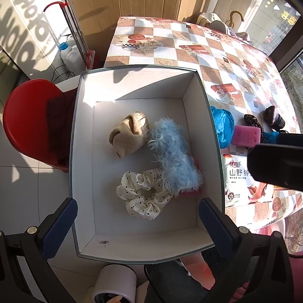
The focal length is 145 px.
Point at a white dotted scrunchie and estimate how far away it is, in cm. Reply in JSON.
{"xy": [143, 195], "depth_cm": 22.9}
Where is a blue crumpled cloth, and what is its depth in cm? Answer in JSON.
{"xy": [222, 127], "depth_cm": 23.2}
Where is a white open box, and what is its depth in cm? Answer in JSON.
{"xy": [85, 143], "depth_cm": 23.1}
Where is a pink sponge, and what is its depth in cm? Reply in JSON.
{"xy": [247, 136], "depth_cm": 24.2}
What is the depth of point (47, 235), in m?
0.061
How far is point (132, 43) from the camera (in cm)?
33.1
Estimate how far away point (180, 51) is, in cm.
32.8
